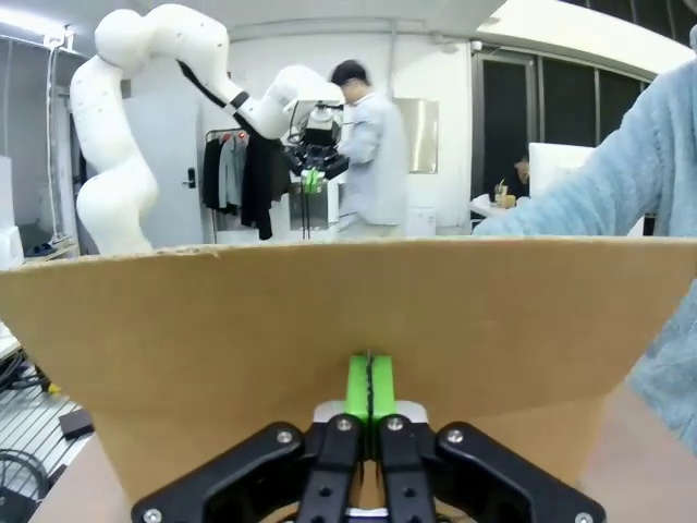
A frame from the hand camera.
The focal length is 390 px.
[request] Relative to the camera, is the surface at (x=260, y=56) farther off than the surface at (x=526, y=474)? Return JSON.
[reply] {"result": true}
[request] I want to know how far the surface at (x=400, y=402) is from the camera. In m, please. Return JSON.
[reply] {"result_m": 0.121}
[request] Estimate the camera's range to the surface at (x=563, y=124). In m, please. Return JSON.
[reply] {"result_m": 3.934}
